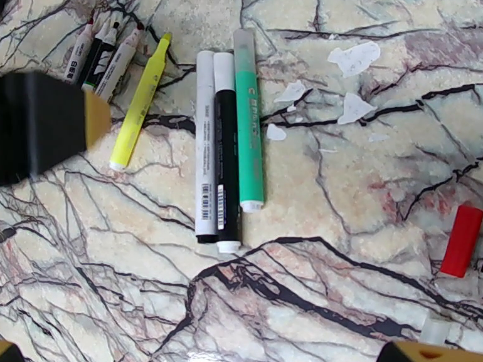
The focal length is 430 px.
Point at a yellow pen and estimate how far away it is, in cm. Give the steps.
Position in the image: (138, 104)
Edge pixels: (115, 169), (167, 34)
Apparent span = sqrt((167 - 115)**2 + (169 - 34)**2) = 145 px
Physical span ~ 12.3 cm
Distance = focal length * physical span / apparent span = 430 * 12.3 / 145 = 36.5 cm
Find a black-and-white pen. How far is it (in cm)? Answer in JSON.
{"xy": [225, 147], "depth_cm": 28.4}
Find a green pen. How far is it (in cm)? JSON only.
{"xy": [248, 128], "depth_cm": 28.0}
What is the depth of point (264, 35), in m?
0.311
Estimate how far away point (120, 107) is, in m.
0.373
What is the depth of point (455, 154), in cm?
21.2
